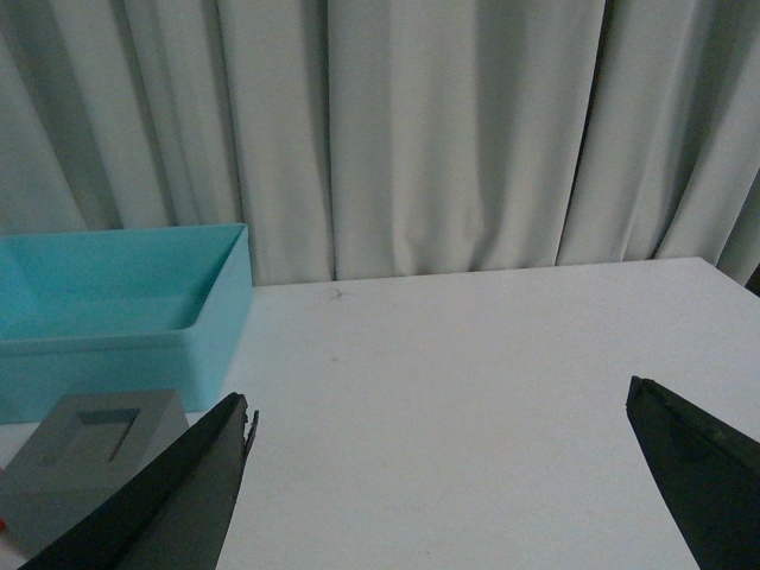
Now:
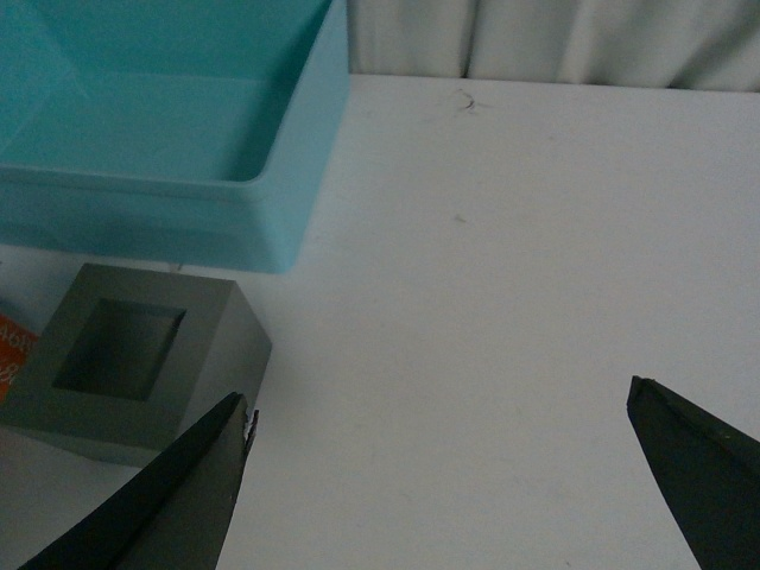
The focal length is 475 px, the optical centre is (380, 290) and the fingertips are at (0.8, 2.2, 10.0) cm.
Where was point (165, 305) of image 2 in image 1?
[124, 407]
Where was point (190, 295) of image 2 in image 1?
[143, 399]
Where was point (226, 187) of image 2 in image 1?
[167, 333]
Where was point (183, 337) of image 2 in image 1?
[136, 427]
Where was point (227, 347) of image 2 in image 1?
[168, 432]
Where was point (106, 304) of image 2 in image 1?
[77, 417]
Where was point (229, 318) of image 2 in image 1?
[170, 412]
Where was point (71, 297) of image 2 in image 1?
[53, 414]
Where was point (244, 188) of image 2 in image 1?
[181, 333]
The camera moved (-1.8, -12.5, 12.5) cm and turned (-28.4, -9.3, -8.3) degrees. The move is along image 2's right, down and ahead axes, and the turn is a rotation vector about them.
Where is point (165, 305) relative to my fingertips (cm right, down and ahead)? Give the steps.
In image 1: (124, 407)
Lens distortion: small
With the camera's turn undone = (124, 407) rotated by (28.4, 9.3, 8.3) degrees = (217, 136)
Parallax in y = 136 - 305 = -169 px
Pixels from centre = 136 - 290 = -154 px
Depth = (focal length * move down - pixels from centre * move ahead) / parallax = (475 * (-12.5) - (-154) * 12.5) / (-169) = (-5937.5 - (-1925)) / (-169) = -4012.5 / (-169) = 23.7 cm
Right of the camera = (x - centre x) * depth / focal length = (165 - 380) * 23.7 / 475 = -10.7 cm
Down from the camera = (y - centre y) * depth / focal length = (305 - 290) * 23.7 / 475 = 0.7 cm
From the fingertips = (right, down, depth) - fingertips = (-10.7, 0.7, 23.7) - (0.8, 2.2, 10.0) = (-11.5, -1.5, 13.7) cm
Between the fingers? no
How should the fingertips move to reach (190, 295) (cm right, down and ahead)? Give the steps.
In image 1: (143, 399)
Lens distortion: small
With the camera's turn undone = (143, 399) rotated by (28.4, 9.3, 8.3) degrees = (233, 130)
Parallax in y = 130 - 295 = -165 px
Pixels from centre = 130 - 290 = -160 px
Depth = (focal length * move down - pixels from centre * move ahead) / parallax = (475 * (-12.5) - (-160) * 12.5) / (-165) = (-5937.5 - (-2000)) / (-165) = -3937.5 / (-165) = 23.9 cm
Right of the camera = (x - centre x) * depth / focal length = (190 - 380) * 23.9 / 475 = -9.6 cm
Down from the camera = (y - centre y) * depth / focal length = (295 - 290) * 23.9 / 475 = 0.3 cm
From the fingertips = (right, down, depth) - fingertips = (-9.6, 0.3, 23.9) - (0.8, 2.2, 10.0) = (-10.4, -1.9, 13.9) cm
Between the fingers? no
